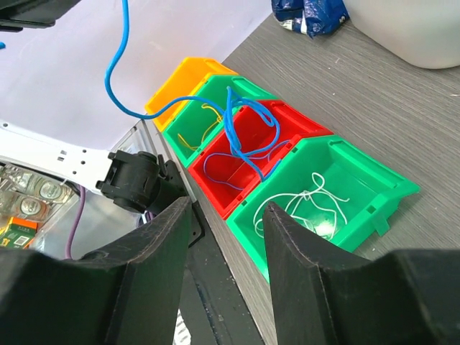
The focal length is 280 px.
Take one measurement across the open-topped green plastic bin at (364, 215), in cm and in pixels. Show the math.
Physical size ≈ 12.3 cm
Edges: (276, 170), (357, 246)
Size in pixels = √((357 − 276)² + (246 − 170)²) = 111 px
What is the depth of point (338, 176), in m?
0.371
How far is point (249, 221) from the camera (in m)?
0.356
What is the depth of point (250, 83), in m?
0.497
